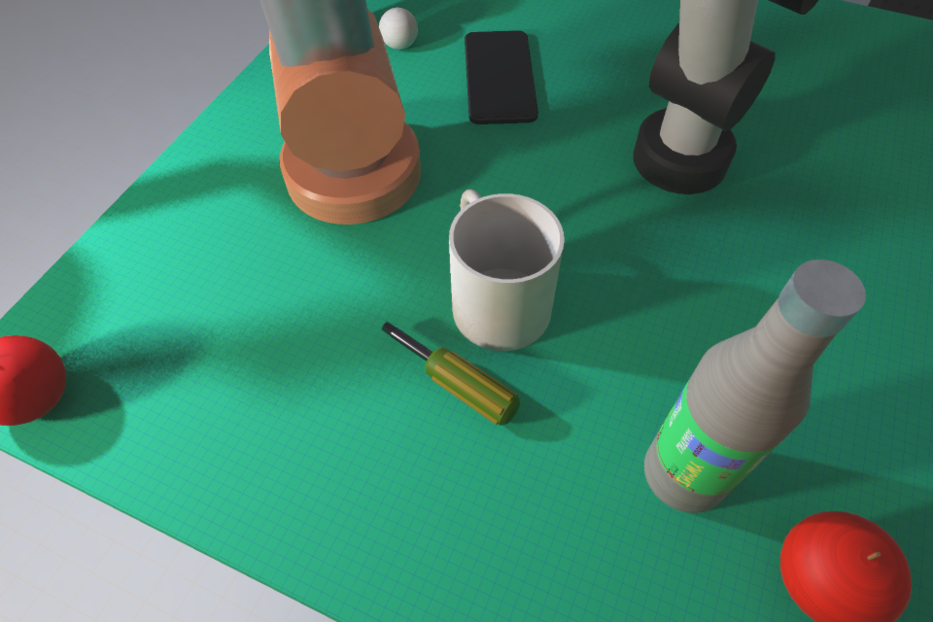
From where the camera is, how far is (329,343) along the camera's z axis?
54.2 centimetres

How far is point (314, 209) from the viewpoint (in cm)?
59.8

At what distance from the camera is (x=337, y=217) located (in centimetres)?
59.8

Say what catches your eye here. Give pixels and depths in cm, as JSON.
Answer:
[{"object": "bottle", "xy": [750, 391], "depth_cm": 33.5}, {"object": "phone", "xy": [500, 78], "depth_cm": 71.0}]

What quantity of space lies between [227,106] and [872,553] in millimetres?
682

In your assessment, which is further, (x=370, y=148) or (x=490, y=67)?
(x=490, y=67)

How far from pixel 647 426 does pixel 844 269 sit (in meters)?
0.235

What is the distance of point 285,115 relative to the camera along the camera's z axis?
504mm

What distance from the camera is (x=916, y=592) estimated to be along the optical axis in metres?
0.434

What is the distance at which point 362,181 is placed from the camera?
593 mm

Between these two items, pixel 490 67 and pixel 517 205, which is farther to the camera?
pixel 490 67

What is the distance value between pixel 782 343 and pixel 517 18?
60.1cm

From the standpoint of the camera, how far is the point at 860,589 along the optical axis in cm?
37.8

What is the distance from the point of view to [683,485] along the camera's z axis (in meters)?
0.431

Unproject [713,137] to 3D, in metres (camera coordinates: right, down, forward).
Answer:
(0.221, -0.155, 0.593)

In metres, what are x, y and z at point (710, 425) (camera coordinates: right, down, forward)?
(0.134, 0.063, 0.365)

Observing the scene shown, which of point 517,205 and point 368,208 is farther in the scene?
point 368,208

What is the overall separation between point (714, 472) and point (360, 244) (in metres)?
0.352
